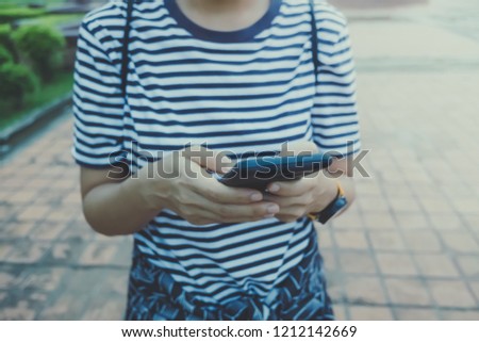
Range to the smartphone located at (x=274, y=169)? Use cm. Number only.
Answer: 90.2
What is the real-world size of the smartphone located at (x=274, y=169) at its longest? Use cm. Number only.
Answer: 14.7
